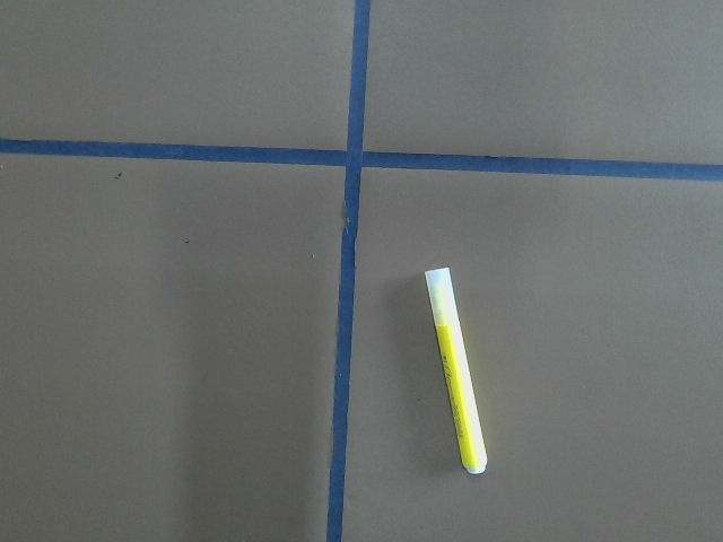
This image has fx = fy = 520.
**Please verify whether the lens is less than 30 inches from point 96,426.
[1] No
[2] Yes**
2

**Depth of point 646,297 from the viewer?
[1] 19.8 inches
[2] 13.2 inches**
2

**I want to know how far point 372,29 is from the camera.
[1] 13.5 inches
[2] 6.5 inches
[3] 9.4 inches**
1

**Say the depth of point 347,351.
[1] 13.7 inches
[2] 26.1 inches**
1

**Depth to point 299,382, please.
[1] 13.8 inches
[2] 26.3 inches**
1

**Estimate depth: point 281,229.
[1] 13.7 inches
[2] 7.4 inches**
1

**How far would I have to move to get from point 299,382 to point 347,351 in a straight line?
[1] 0.8 inches
[2] 1.5 inches**
2

